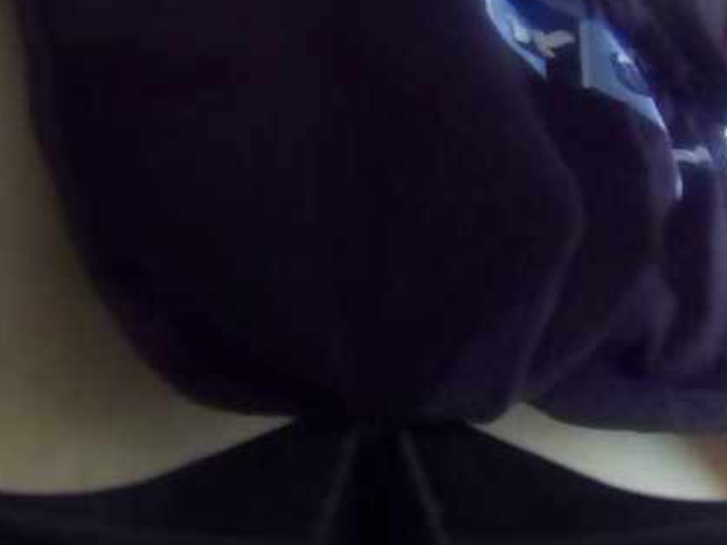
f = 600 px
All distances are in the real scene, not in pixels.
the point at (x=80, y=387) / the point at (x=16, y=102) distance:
89 mm
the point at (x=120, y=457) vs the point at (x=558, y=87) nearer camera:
The point at (x=120, y=457)
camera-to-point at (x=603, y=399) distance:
207 mm
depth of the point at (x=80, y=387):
137 mm
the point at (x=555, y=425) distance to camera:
208 mm
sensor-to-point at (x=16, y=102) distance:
154 mm
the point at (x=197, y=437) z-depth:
147 mm
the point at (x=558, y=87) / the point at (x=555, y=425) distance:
170 mm
